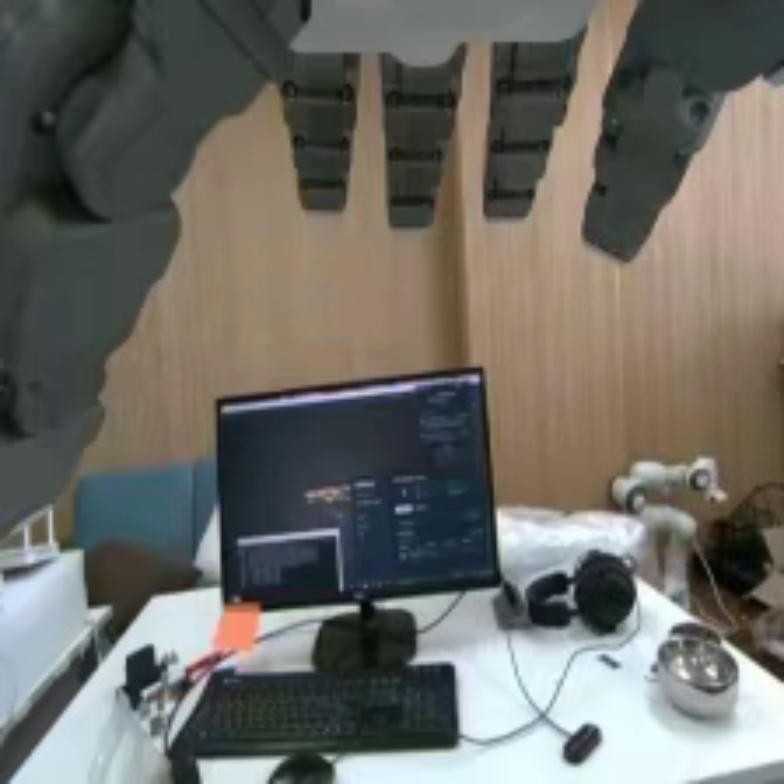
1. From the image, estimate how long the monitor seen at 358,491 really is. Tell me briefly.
Probably 53.8 centimeters.
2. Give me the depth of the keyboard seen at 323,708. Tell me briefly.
About 77.9 centimeters from the camera.
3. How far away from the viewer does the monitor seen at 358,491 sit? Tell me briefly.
94.5 centimeters from the camera.
